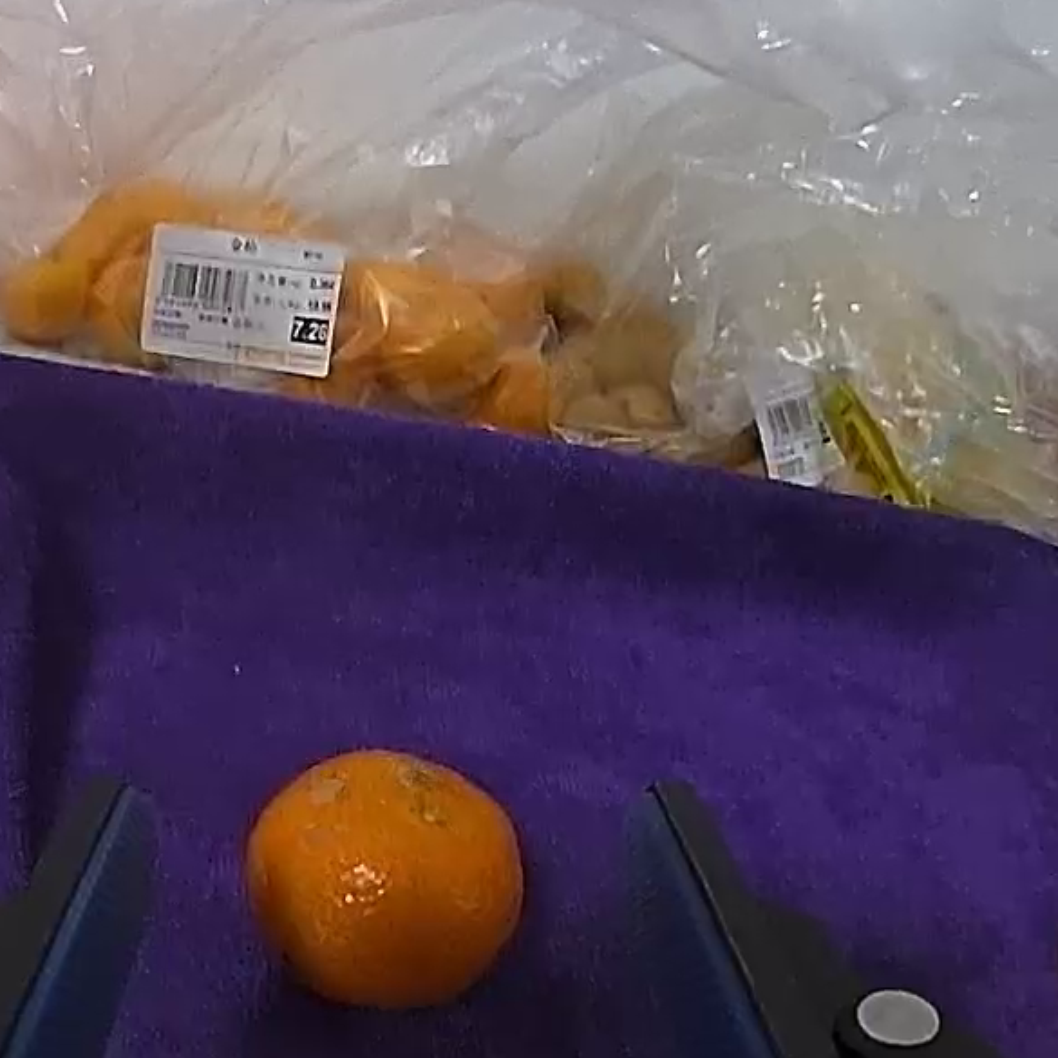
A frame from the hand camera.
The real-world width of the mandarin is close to 4.2 cm.
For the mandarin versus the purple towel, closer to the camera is the mandarin.
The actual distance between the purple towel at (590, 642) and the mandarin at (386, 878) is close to 11.7 cm.
